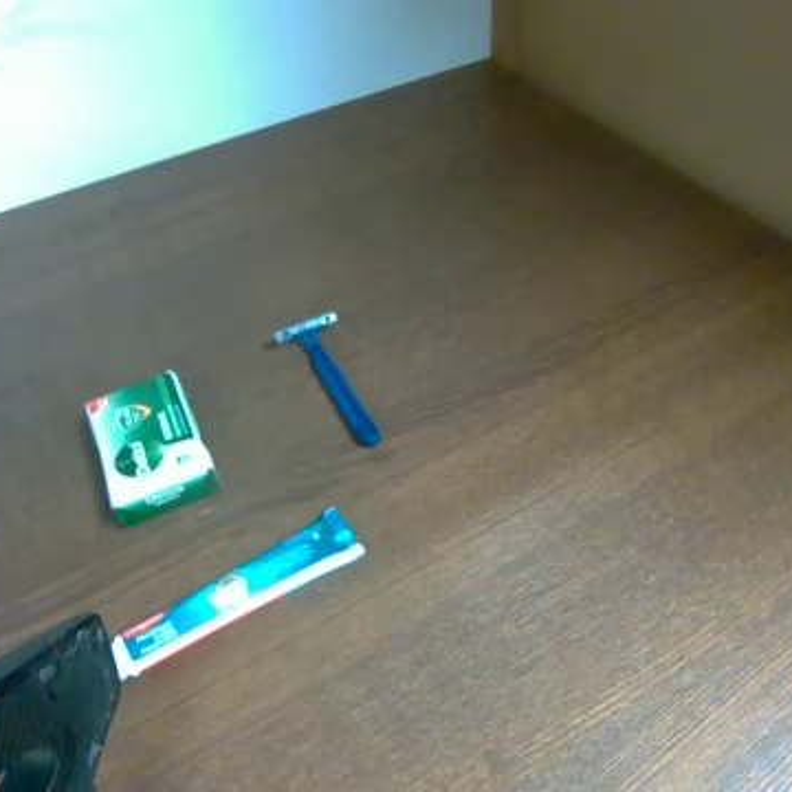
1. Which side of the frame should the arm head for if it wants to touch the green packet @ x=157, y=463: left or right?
Left
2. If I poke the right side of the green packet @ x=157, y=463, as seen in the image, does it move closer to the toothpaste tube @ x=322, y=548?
No
